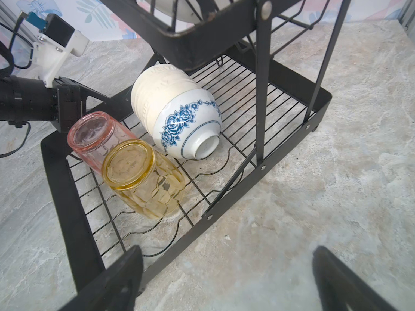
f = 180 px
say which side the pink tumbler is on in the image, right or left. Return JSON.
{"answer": "left"}

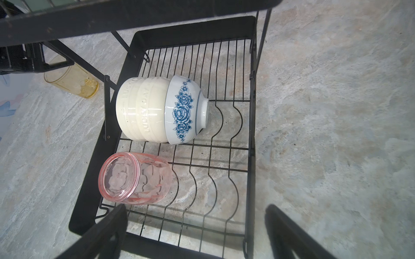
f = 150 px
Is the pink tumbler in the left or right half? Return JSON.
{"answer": "left"}

